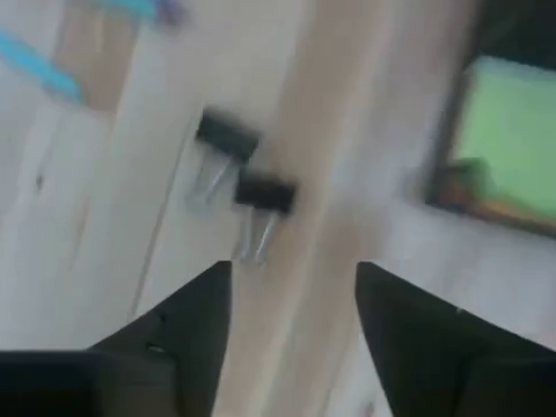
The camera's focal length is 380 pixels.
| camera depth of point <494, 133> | 20cm. |
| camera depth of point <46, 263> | 22cm. |
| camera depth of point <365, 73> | 21cm. |
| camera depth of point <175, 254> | 21cm. |
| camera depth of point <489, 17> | 20cm. |
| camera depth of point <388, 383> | 9cm. |
